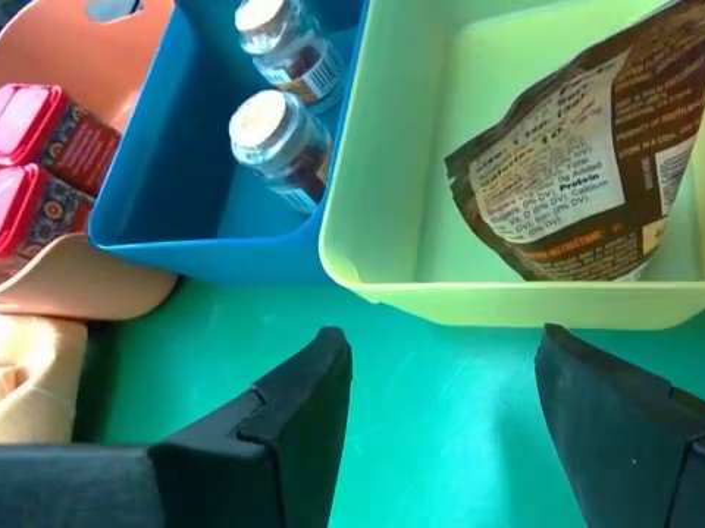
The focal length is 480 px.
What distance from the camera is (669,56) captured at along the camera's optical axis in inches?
4.44

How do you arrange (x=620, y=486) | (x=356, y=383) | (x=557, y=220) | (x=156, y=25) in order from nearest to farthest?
(x=620, y=486), (x=557, y=220), (x=356, y=383), (x=156, y=25)

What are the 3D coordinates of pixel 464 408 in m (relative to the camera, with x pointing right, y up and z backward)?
(0.049, -0.063, -0.203)

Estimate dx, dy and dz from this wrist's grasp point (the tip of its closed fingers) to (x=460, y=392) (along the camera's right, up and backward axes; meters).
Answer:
(0.027, -0.036, -0.099)

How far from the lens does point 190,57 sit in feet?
0.948

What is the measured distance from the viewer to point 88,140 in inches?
11.03

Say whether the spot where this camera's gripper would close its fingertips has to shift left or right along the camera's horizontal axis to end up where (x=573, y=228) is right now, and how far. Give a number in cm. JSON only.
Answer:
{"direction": "right", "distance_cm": 5.5}

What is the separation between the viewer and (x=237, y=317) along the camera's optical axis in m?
0.279

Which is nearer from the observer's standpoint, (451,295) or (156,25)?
(451,295)

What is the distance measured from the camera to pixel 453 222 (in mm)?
238

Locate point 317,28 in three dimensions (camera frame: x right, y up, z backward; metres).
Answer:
(-0.018, 0.129, -0.265)

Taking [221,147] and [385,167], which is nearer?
[385,167]

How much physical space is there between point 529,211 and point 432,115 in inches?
4.76

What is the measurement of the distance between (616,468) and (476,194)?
8.3cm

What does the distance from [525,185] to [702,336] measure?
0.102 meters

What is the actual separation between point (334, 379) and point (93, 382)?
0.916 feet

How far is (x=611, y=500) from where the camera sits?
0.071 metres

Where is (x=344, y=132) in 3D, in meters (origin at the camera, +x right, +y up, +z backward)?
(-0.003, 0.051, -0.188)

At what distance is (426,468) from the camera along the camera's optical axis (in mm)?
200

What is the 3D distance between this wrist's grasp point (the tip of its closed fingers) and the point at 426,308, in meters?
0.080

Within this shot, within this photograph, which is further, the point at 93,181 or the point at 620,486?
the point at 93,181

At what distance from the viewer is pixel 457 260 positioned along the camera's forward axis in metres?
0.228

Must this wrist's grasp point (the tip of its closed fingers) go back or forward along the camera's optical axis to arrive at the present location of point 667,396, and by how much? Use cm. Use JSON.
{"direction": "back", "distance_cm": 4.2}

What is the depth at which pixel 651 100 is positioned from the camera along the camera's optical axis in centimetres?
12.3

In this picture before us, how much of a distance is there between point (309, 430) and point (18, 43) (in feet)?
1.232

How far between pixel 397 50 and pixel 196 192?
14.2 centimetres

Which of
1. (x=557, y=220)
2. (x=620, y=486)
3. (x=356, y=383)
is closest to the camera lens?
(x=620, y=486)
